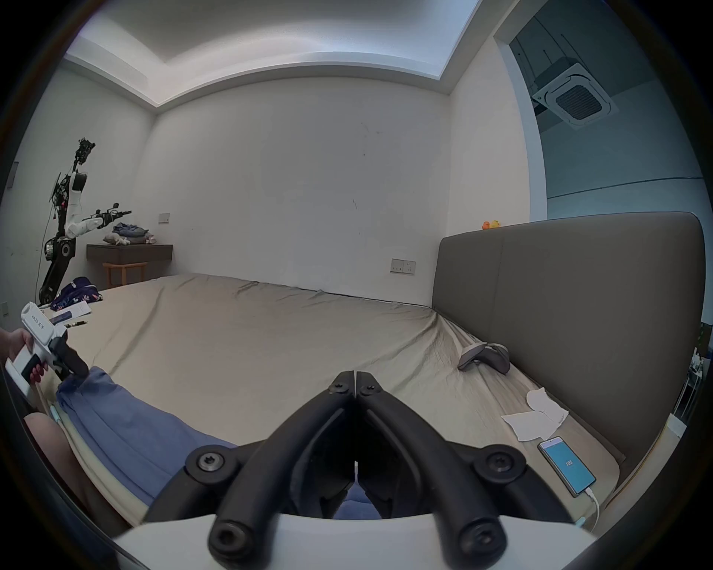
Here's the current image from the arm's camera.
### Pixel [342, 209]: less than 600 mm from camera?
No.

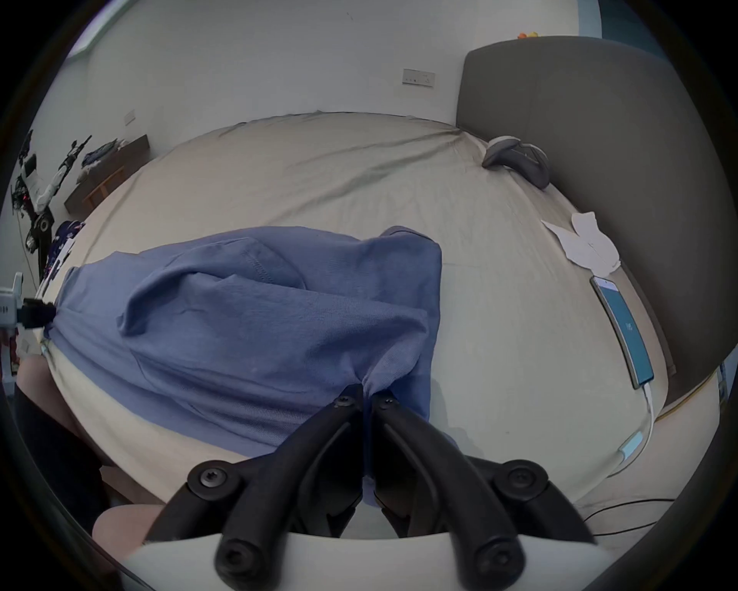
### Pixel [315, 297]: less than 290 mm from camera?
Yes.

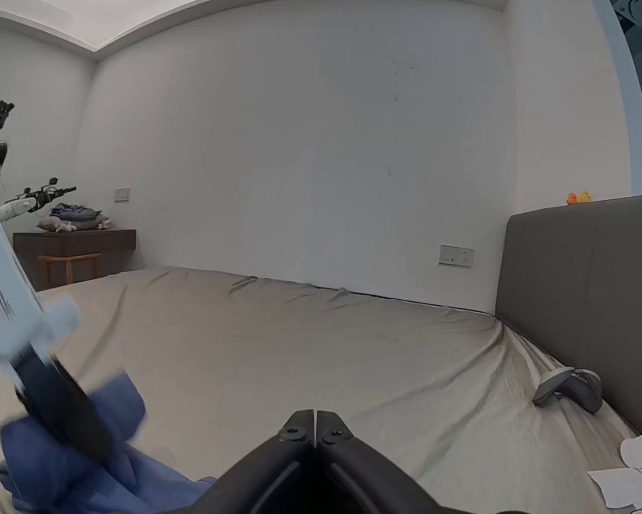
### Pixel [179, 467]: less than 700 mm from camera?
Yes.

